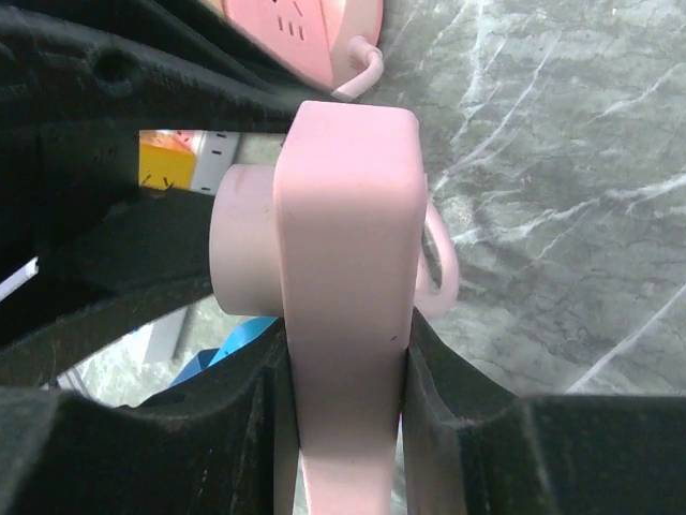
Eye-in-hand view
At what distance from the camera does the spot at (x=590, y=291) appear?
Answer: 17.3 centimeters
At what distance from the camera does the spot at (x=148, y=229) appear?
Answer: 15.0 centimeters
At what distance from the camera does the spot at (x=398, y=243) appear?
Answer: 8.5 centimeters
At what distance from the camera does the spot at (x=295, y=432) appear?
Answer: 12.6 centimeters
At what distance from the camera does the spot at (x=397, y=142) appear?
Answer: 8.9 centimeters
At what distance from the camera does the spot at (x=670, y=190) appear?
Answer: 15.5 centimeters
